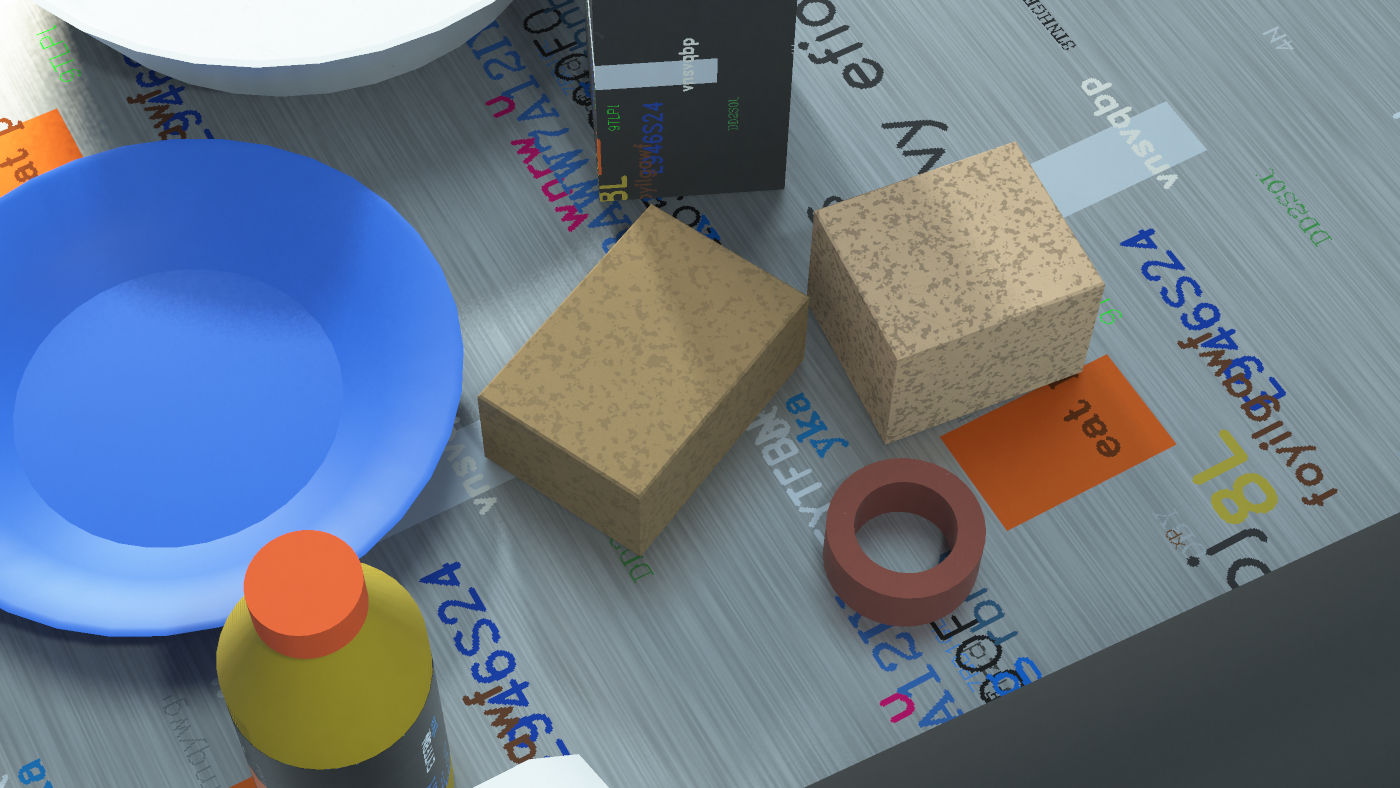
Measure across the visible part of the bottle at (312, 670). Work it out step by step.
Actual size ≈ 5.5 cm
Endpoints: (221, 688), (429, 649)
Size in pixels = sqrt((429 - 221)^2 + (688 - 649)^2) = 212 px
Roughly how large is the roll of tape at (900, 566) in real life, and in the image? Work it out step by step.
Actual size ≈ 5.3 cm
Endpoints: (893, 625), (914, 459)
Size in pixels = sqrt((914 - 893)^2 + (625 - 459)^2) = 167 px
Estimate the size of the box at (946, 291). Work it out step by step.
Actual size ≈ 8.9 cm
Endpoints: (826, 336), (1078, 242)
Size in pixels = sqrt((1078 - 826)^2 + (336 - 242)^2) = 269 px
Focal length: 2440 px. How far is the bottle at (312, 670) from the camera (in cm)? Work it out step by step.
Depth = focal length * actual size / size in pixels = 2440 * 5.5 / 212 = 63.3 cm
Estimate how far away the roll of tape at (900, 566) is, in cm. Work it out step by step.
Depth = focal length * actual size / size in pixels = 2440 * 5.3 / 167 = 77.4 cm
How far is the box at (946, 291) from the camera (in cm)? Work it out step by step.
Depth = focal length * actual size / size in pixels = 2440 * 8.9 / 269 = 80.7 cm
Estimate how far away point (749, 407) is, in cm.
77.9
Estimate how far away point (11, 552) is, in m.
0.75
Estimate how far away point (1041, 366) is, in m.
0.79
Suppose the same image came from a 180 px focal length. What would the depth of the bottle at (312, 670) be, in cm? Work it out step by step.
Depth = focal length * actual size / size in pixels = 180 * 5.5 / 212 = 4.7 cm
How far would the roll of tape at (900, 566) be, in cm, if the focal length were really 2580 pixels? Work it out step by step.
Depth = focal length * actual size / size in pixels = 2580 * 5.3 / 167 = 81.9 cm
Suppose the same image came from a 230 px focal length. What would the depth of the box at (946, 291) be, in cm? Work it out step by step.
Depth = focal length * actual size / size in pixels = 230 * 8.9 / 269 = 7.6 cm
